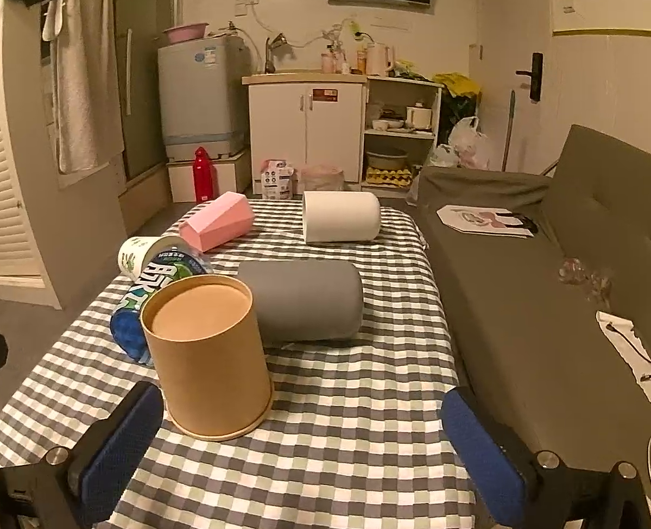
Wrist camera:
**Question:** farther from camera: the grey sofa at (517, 313) than the grey cup at (304, 299)? Answer yes or no.
**Answer:** Yes.

**Question:** farther from camera: the white cup at (341, 216) than the spot at (61, 220)? Answer yes or no.
**Answer:** No.

**Question:** farther from camera: the spot at (280, 25) than the pink cup at (217, 223)? Answer yes or no.
**Answer:** Yes.

**Question:** farther from camera: the spot at (198, 450) than the spot at (345, 23)? Answer yes or no.
**Answer:** No.

**Question:** farther from camera: the spot at (437, 244) than the spot at (234, 127)? Answer yes or no.
**Answer:** No.

